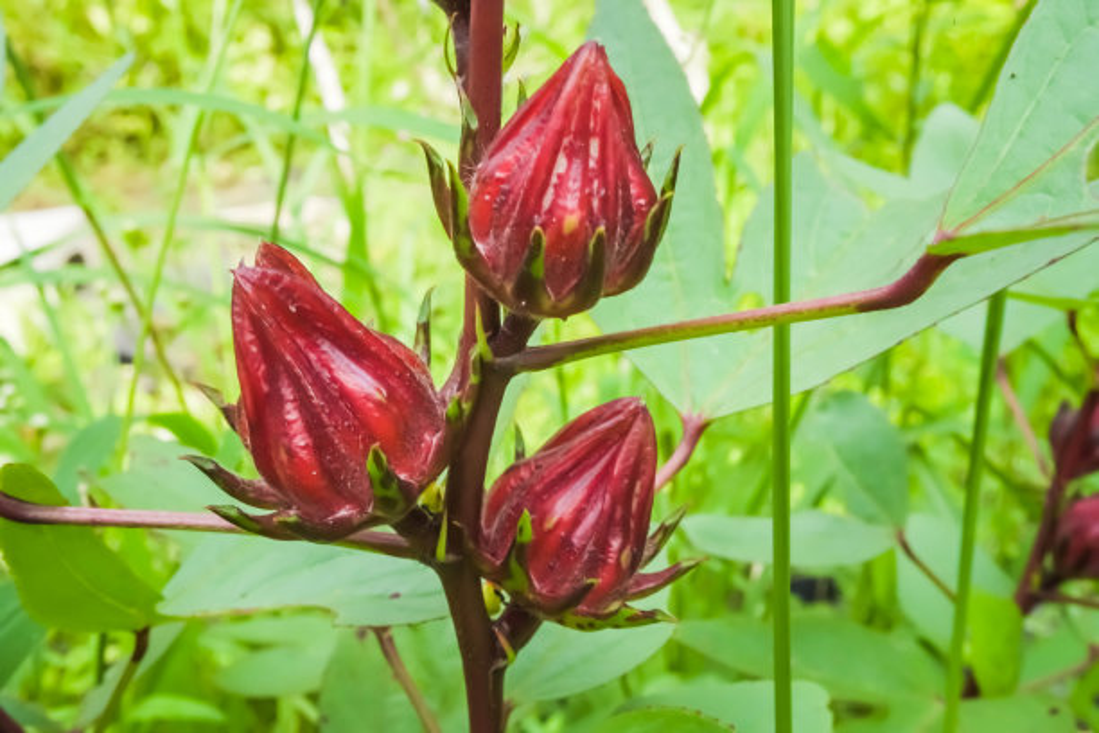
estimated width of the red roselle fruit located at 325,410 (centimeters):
3
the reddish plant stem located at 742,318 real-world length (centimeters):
6
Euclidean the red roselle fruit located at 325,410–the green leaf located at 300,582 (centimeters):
5
